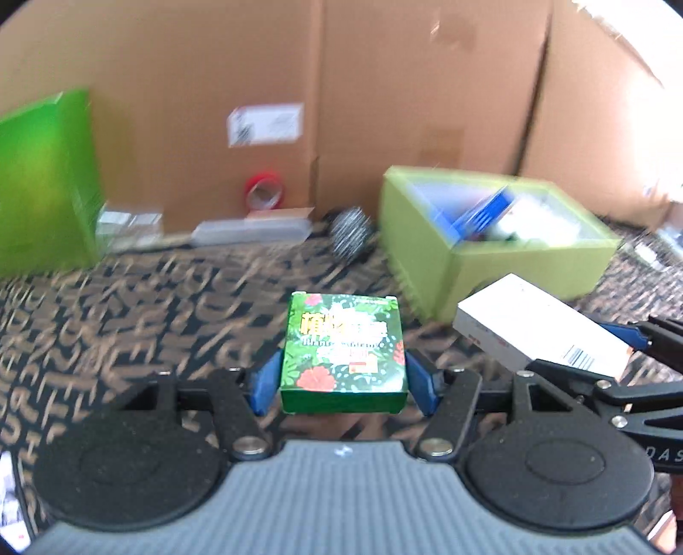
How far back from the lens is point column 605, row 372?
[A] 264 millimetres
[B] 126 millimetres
[B]
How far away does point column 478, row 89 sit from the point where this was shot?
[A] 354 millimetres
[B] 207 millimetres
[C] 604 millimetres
[A]
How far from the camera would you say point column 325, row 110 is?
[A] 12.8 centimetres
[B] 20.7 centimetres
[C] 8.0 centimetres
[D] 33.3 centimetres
[D]
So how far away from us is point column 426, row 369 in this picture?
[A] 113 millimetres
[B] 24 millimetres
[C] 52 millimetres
[A]
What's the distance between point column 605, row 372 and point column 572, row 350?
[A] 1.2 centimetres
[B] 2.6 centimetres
[B]
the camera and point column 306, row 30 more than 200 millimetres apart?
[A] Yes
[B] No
[A]
